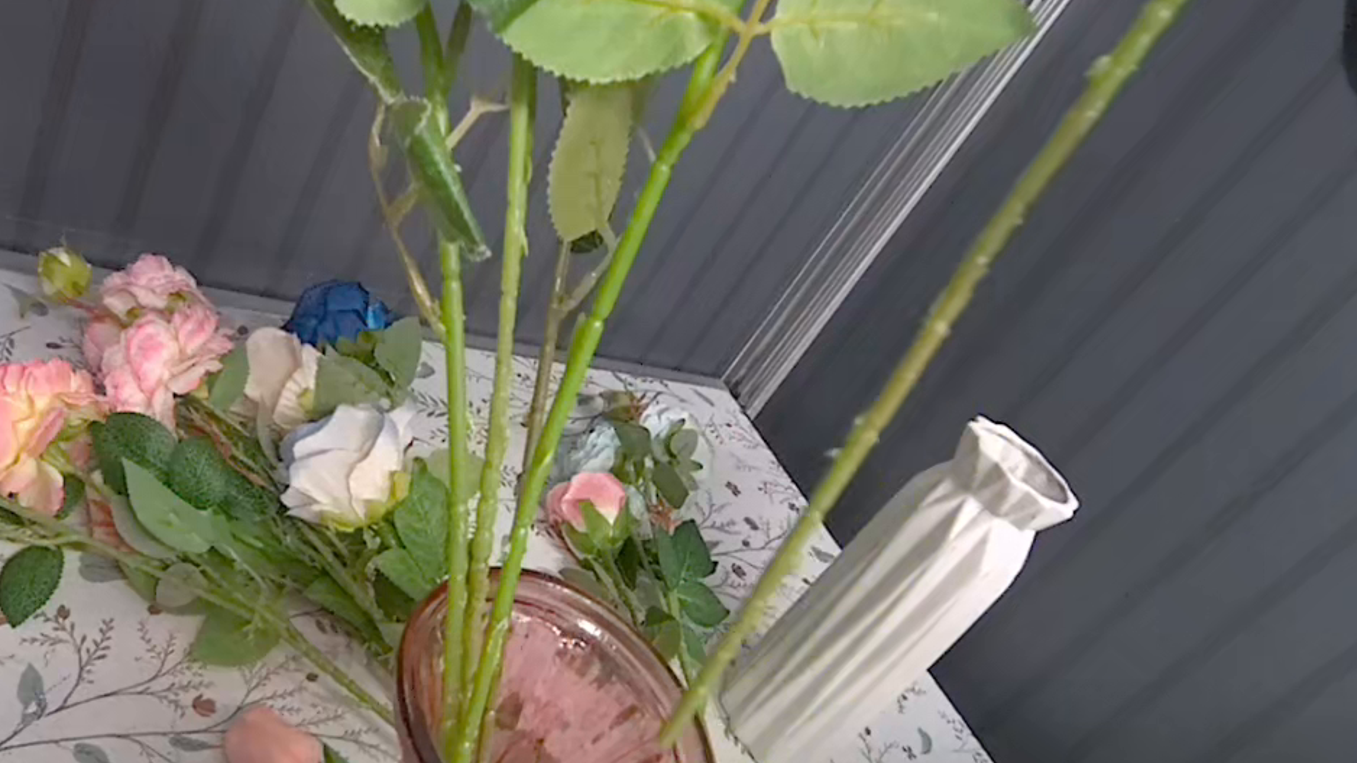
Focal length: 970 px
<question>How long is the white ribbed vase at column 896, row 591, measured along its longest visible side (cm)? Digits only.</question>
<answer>25.0</answer>
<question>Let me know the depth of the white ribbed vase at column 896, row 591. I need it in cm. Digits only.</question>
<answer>56.1</answer>
